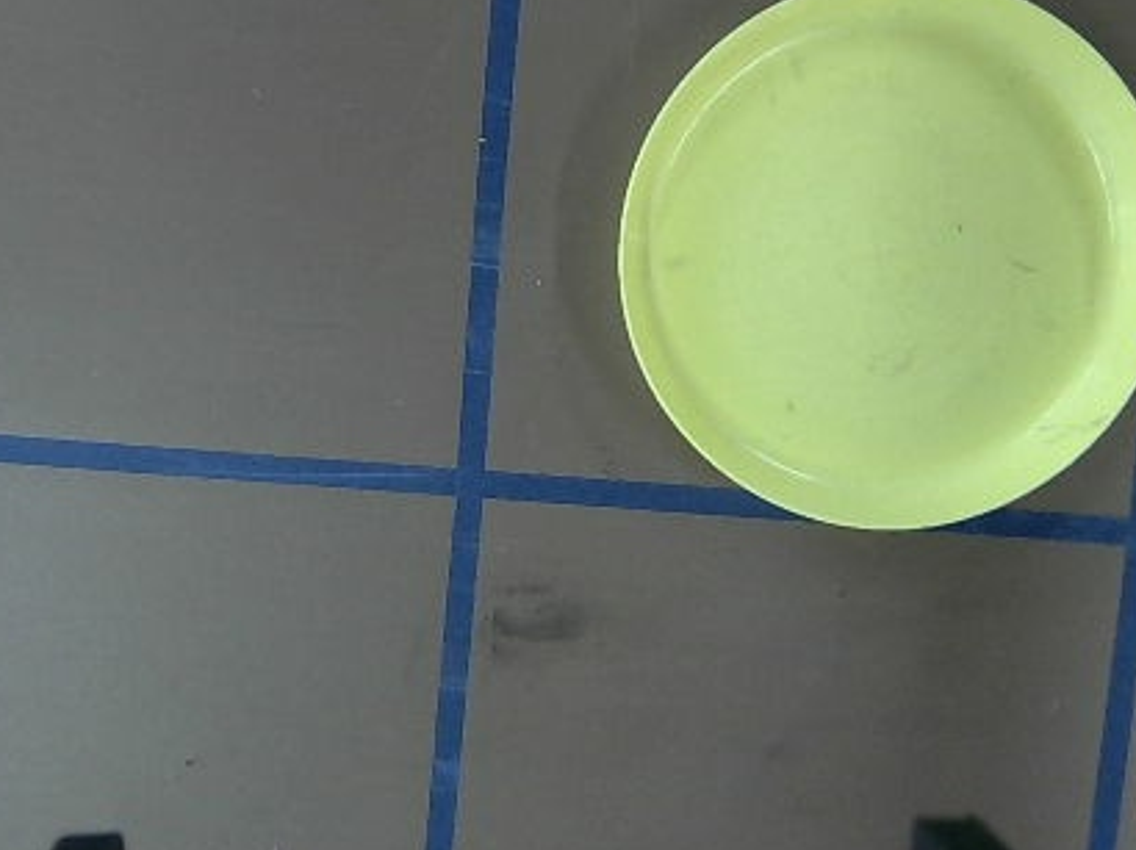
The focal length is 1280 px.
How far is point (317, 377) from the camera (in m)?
0.451
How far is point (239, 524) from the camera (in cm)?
45.6
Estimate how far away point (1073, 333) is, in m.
0.442
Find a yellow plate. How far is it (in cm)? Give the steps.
Position in the image: (896, 250)
Opposite edges: (697, 450), (1097, 51)
Apparent span = √((1097 − 697)² + (450 − 51)²) = 565 px
Physical span ≈ 18.7 cm
Depth = focal length × physical span ÷ apparent span = 1280 × 18.7 ÷ 565 = 42.4 cm
